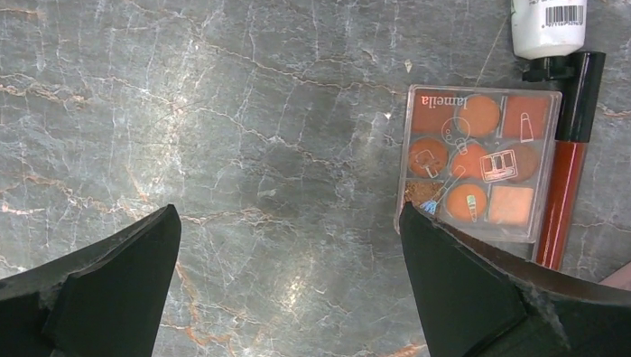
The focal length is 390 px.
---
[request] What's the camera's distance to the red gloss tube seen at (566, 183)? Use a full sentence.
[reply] By my estimate, the red gloss tube seen at (566, 183) is 0.183 m from the camera.
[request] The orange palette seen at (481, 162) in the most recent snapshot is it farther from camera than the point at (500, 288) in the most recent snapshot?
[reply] Yes
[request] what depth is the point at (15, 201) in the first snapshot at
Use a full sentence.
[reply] By my estimate, the point at (15, 201) in the first snapshot is 0.200 m from the camera.
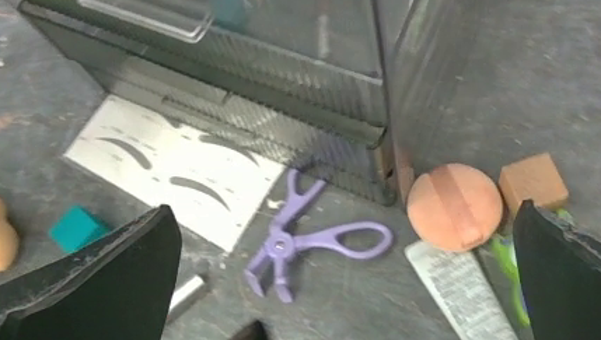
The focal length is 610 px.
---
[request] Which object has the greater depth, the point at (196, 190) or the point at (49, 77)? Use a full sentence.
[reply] Of the point at (196, 190) and the point at (49, 77), the more distant from the viewpoint is the point at (49, 77).
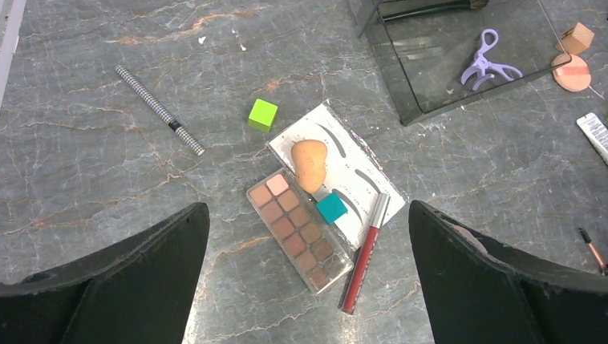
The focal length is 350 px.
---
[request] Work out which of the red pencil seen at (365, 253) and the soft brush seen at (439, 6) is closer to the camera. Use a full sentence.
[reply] Of the red pencil seen at (365, 253) and the soft brush seen at (439, 6), the camera is closer to the red pencil.
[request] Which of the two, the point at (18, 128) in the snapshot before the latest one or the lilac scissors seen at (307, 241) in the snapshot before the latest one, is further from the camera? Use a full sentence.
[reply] Between the lilac scissors seen at (307, 241) in the snapshot before the latest one and the point at (18, 128) in the snapshot before the latest one, the one that lies farther from the camera is the point at (18, 128) in the snapshot before the latest one.
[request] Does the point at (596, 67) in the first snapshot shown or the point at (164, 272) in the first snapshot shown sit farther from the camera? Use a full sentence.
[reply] From the camera's viewpoint, the farther of the point at (596, 67) in the first snapshot shown and the point at (164, 272) in the first snapshot shown is the point at (596, 67) in the first snapshot shown.
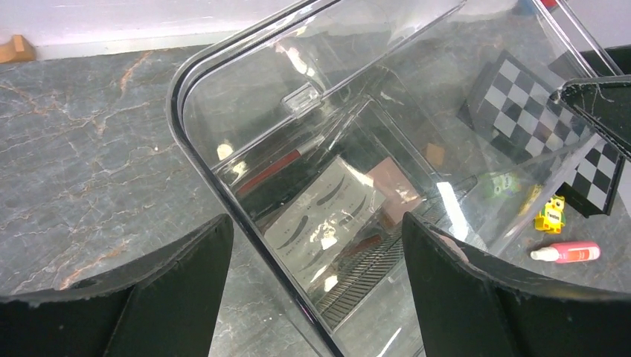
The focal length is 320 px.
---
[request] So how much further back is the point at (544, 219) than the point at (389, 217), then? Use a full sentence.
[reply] From the camera, the point at (544, 219) is more distant than the point at (389, 217) by 0.229 m.
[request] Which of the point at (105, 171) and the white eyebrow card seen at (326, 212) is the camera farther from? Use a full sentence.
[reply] Of the two, the point at (105, 171) and the white eyebrow card seen at (326, 212), the farther is the point at (105, 171).
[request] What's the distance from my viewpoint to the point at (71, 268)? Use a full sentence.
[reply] The camera sees the point at (71, 268) at a depth of 0.378 m.
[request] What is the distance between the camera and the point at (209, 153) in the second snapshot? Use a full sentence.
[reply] The distance from the camera to the point at (209, 153) in the second snapshot comes out to 0.432 m.
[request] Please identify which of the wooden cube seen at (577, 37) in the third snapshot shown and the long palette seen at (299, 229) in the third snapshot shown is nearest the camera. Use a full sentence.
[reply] Between the wooden cube seen at (577, 37) in the third snapshot shown and the long palette seen at (299, 229) in the third snapshot shown, the lens is nearest to the long palette.
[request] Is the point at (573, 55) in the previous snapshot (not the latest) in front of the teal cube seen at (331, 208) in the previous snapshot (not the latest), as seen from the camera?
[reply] No
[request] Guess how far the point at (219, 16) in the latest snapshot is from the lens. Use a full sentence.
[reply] Seen from the camera, the point at (219, 16) in the latest snapshot lies at a depth of 0.488 m.
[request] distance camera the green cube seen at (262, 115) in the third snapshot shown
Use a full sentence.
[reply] The distance from the camera to the green cube seen at (262, 115) in the third snapshot shown is 0.367 m.
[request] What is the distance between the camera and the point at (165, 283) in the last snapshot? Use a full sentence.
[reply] Along the camera's viewing axis, the point at (165, 283) in the last snapshot is 0.082 m out.
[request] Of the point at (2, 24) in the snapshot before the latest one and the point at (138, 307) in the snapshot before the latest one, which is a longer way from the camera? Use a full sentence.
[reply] Of the point at (2, 24) in the snapshot before the latest one and the point at (138, 307) in the snapshot before the latest one, the one farther from the camera is the point at (2, 24) in the snapshot before the latest one.
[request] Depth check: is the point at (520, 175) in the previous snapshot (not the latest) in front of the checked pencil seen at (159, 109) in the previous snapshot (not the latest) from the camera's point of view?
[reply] No
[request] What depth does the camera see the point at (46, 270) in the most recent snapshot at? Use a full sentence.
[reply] Looking through the camera, the point at (46, 270) in the most recent snapshot is about 0.371 m away.
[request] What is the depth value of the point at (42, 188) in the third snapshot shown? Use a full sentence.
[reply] The point at (42, 188) in the third snapshot shown sits 0.337 m from the camera.
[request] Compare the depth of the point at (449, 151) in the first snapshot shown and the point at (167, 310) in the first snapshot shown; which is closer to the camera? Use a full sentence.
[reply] Of the point at (449, 151) in the first snapshot shown and the point at (167, 310) in the first snapshot shown, the camera is closer to the point at (449, 151) in the first snapshot shown.
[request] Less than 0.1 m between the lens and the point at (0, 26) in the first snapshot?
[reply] No
